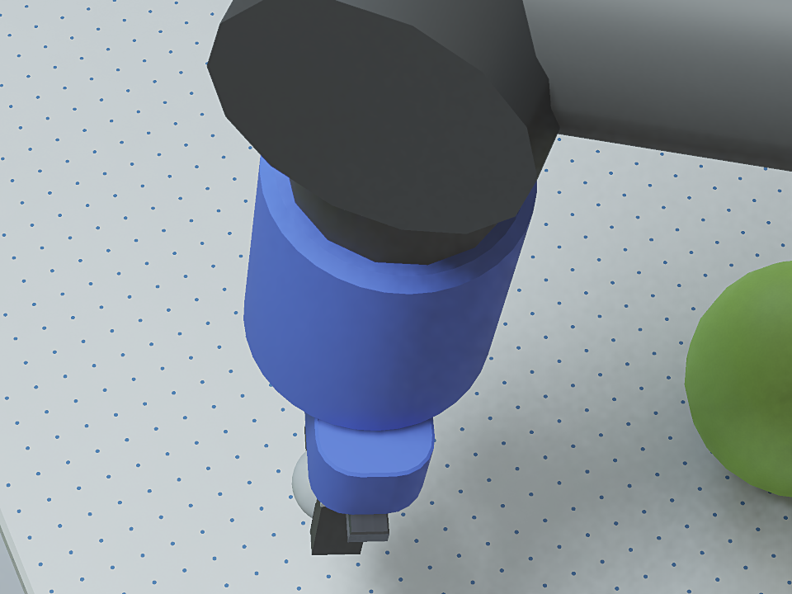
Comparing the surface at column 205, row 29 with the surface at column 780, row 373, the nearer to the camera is the surface at column 780, row 373.
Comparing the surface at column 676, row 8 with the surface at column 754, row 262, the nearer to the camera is the surface at column 676, row 8.
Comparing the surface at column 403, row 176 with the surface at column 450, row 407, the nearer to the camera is the surface at column 403, row 176.
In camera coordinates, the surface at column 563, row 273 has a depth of 841 millimeters.
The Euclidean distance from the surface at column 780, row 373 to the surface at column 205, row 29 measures 287 millimeters.
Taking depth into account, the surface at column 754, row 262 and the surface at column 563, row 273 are 71 millimeters apart.
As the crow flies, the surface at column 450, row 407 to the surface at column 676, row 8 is 403 millimeters.
